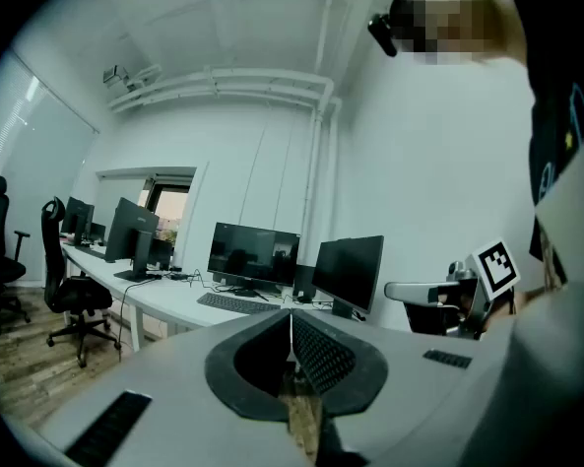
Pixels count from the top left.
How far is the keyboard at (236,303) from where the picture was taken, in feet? Close to 2.3 ft.
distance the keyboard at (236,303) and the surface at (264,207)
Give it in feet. Around 2.8 ft, point to point.
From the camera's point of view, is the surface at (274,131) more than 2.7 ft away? Yep.
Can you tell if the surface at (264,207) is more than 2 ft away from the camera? Yep.
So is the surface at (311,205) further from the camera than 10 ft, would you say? Nope.
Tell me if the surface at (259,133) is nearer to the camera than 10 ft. Yep.
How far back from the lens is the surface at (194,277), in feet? That's 3.4 ft.
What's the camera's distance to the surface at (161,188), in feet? Its depth is about 4.9 ft.
